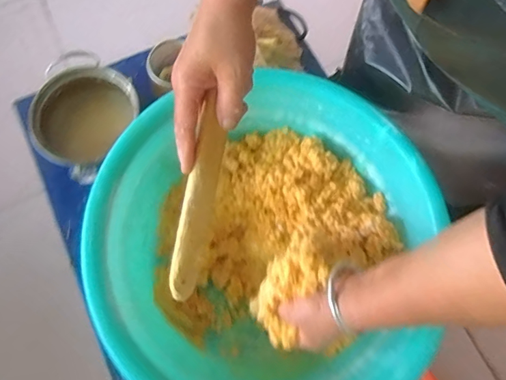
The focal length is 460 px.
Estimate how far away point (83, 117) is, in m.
0.666
